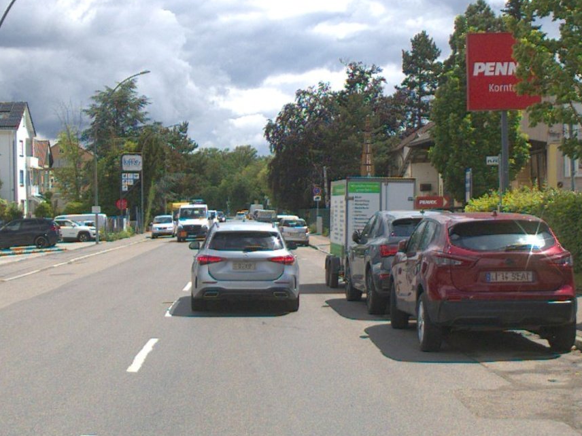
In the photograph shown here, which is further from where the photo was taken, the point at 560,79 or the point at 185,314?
the point at 560,79

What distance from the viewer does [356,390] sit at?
10283mm

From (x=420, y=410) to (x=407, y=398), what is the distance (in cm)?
66

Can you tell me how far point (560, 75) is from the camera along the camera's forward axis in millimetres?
21970

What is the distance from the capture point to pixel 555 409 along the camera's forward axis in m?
9.23

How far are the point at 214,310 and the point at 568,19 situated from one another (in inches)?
403

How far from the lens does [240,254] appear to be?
17.2 m

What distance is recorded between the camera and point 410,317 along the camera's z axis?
626 inches

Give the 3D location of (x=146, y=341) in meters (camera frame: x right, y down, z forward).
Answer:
(-1.88, 1.52, 14.21)

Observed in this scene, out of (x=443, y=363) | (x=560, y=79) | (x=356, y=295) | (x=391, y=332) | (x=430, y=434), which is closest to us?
(x=430, y=434)

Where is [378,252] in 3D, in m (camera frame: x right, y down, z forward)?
(1.39, 0.53, 17.60)

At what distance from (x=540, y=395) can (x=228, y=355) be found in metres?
3.99

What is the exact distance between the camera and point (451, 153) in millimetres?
42682

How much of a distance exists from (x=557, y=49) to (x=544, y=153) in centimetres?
2833

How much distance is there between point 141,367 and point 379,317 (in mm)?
6794

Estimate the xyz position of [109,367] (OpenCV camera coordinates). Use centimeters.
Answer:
(-191, 150, 1152)

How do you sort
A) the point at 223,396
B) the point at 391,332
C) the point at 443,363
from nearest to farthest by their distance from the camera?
1. the point at 223,396
2. the point at 443,363
3. the point at 391,332

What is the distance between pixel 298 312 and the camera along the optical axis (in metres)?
18.0

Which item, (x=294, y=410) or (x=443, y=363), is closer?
(x=294, y=410)

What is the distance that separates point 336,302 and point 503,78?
38.8 ft

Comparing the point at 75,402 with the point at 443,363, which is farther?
the point at 443,363

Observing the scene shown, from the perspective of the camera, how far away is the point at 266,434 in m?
8.14

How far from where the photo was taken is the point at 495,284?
41.1ft
